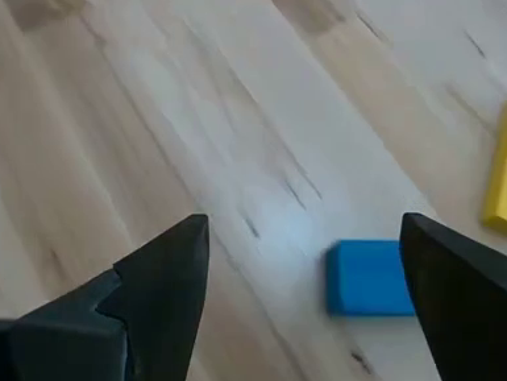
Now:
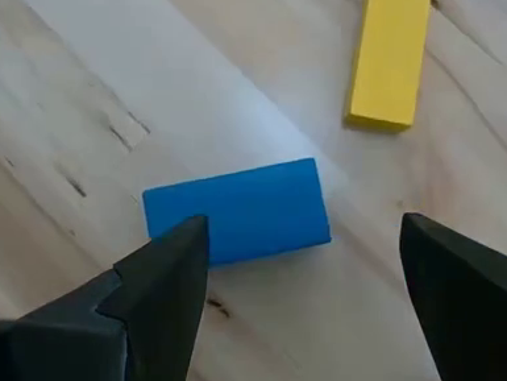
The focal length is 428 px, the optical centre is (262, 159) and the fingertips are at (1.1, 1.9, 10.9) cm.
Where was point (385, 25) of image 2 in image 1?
out of view
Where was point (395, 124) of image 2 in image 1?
out of view
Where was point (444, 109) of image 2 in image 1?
out of view
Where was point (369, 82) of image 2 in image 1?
out of view
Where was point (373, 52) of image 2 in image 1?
out of view
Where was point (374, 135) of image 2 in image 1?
[502, 239]
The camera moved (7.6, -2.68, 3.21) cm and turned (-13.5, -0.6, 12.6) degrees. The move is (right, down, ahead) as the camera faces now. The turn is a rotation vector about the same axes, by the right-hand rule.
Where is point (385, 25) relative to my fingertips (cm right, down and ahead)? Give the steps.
In image 1: out of view, so can't triangulate
Depth ~ 16.6 cm
Right of the camera = (x - centre x) * depth / focal length = (385 - 262) * 16.6 / 428 = 4.8 cm
Down from the camera = (y - centre y) * depth / focal length = (25 - 159) * 16.6 / 428 = -5.2 cm
Offset = (right, down, depth) - fingertips = (4.8, -5.2, 16.6) - (1.1, 1.9, 10.9) = (3.7, -7.1, 5.7) cm
Would the fingertips close on that exact spot? no
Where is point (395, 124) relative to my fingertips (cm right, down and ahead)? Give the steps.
In image 1: out of view, so can't triangulate
Depth ~ 16.4 cm
Right of the camera = (x - centre x) * depth / focal length = (395 - 262) * 16.4 / 428 = 5.1 cm
Down from the camera = (y - centre y) * depth / focal length = (124 - 159) * 16.4 / 428 = -1.3 cm
Offset = (right, down, depth) - fingertips = (5.1, -1.3, 16.4) - (1.1, 1.9, 10.9) = (4.0, -3.2, 5.5) cm
Would the fingertips close on that exact spot? no
